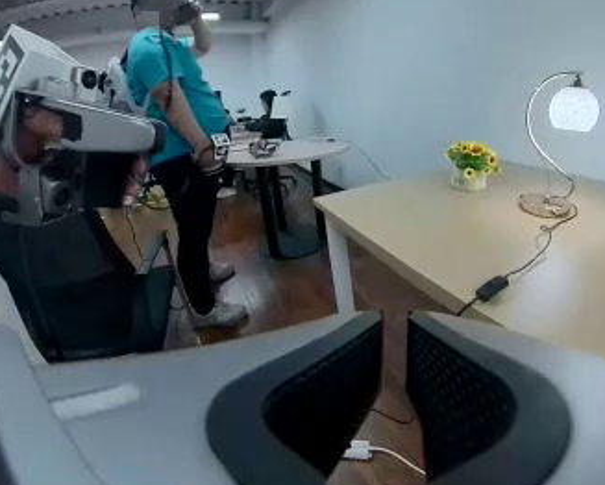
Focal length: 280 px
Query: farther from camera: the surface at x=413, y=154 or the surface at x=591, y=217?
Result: surface at x=413, y=154
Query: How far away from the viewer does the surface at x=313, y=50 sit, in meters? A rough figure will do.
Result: 2.4
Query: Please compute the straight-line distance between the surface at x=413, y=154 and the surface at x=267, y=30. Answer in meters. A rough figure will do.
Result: 3.5
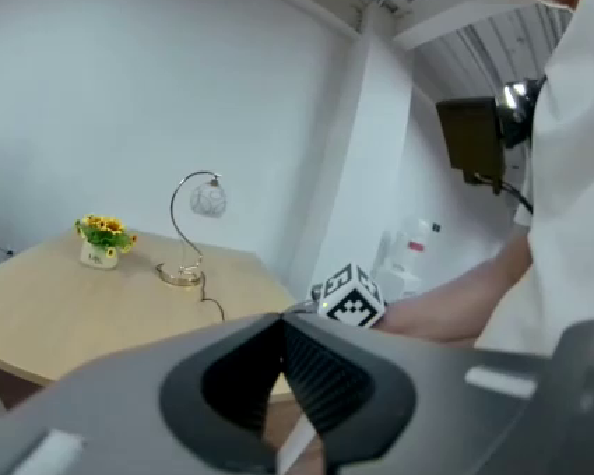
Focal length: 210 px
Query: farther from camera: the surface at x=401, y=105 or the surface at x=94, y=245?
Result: surface at x=401, y=105
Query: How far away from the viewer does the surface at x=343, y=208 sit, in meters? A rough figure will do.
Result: 1.3
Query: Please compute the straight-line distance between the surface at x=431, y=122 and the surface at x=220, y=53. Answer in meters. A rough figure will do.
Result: 2.3
